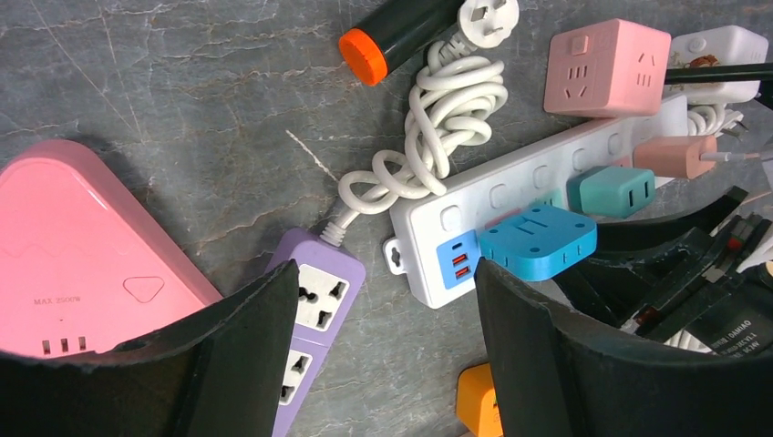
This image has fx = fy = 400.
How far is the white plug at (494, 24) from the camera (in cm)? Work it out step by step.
Real size ≈ 3.4 cm
Edges: (458, 24), (516, 24)
Size in the image = 516 - 458 = 58 px
Distance = focal length · real size / size in the image = 400 · 3.4 / 58 = 23.4 cm
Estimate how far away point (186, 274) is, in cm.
19.4
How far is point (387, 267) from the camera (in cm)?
28.4
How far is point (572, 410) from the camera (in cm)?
7.0
